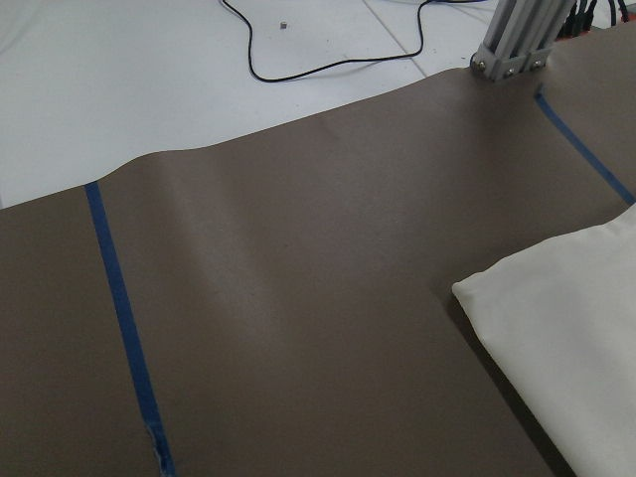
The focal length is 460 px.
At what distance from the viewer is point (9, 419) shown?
278 millimetres

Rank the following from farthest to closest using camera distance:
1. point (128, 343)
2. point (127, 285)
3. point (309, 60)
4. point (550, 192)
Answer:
point (309, 60)
point (550, 192)
point (127, 285)
point (128, 343)

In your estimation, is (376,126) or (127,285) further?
(376,126)

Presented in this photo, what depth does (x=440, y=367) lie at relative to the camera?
304mm

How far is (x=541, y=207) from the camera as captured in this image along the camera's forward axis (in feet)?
1.228

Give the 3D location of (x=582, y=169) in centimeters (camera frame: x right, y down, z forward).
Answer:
(22.7, -6.2, 39.7)

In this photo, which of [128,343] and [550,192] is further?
[550,192]

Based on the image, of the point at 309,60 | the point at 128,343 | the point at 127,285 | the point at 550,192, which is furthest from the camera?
the point at 309,60

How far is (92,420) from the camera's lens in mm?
280

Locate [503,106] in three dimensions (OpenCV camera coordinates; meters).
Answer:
(0.172, -0.125, 0.431)

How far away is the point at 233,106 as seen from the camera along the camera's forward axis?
1.874 ft

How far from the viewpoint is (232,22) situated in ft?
2.158

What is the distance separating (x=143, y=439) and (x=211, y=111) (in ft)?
1.319

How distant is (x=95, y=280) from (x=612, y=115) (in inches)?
18.48

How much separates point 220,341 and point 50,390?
0.107 m

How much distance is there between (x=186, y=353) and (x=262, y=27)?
515 millimetres

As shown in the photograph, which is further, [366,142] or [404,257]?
[366,142]

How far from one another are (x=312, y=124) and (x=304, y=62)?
250 mm

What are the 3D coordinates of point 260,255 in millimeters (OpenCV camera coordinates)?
(-43, 11, 343)

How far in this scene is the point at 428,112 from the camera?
42.4 cm

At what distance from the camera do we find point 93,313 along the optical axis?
1.033 ft

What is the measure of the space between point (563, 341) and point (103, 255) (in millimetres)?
328

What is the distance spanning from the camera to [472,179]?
15.23 inches
